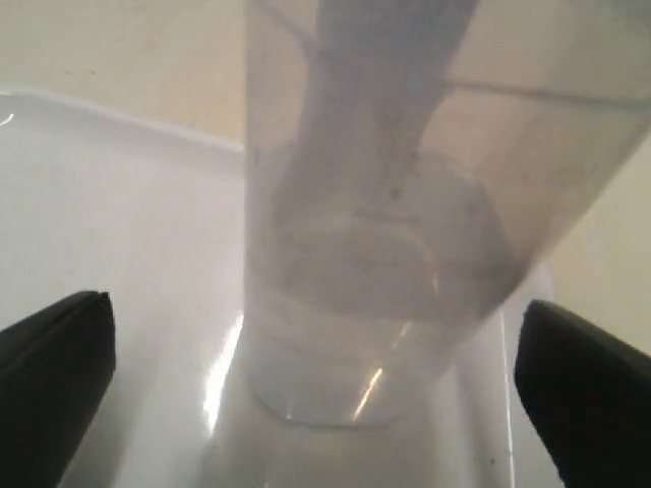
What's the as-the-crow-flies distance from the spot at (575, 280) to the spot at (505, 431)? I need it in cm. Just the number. 10.9
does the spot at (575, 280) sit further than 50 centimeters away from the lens No
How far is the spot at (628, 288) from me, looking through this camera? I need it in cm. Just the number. 25.1
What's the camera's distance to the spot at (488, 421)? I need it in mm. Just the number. 181
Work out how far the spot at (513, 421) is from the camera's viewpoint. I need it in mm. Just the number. 182
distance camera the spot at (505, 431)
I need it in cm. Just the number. 17.8
